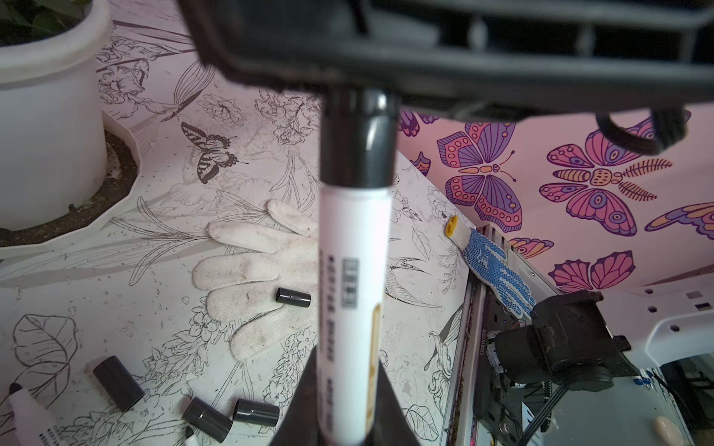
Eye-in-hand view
1. quick one: in the image, would the plant pot at pixel x=53, y=151 go down or up to get to the black cap at pixel x=112, y=375?
Down.
2. Which way must the plant pot at pixel x=53, y=151 move to be centred horizontally in the photo, right or left?
Right.
3. In which direction, left or right, would the black cap at pixel x=112, y=375 need to slide to be horizontally centred in this wrist-camera image?
Right.
